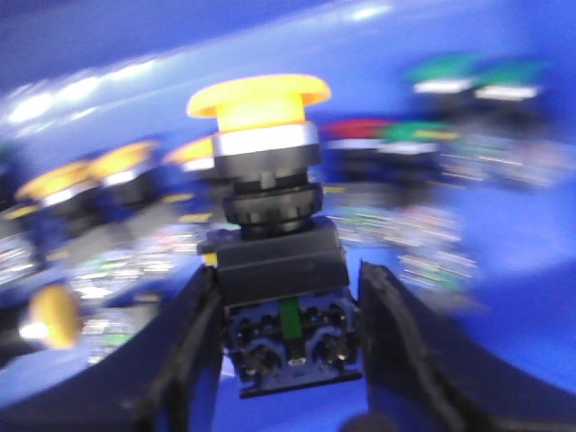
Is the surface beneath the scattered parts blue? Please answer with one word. Yes
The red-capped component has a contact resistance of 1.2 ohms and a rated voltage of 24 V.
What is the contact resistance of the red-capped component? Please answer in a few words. 1.2 ohms
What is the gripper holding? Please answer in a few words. A black component with a yellow cap
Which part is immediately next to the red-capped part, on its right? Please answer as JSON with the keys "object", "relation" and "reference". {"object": "green-capped part", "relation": "next to", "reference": "red-capped part"}
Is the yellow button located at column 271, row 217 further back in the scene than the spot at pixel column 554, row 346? no
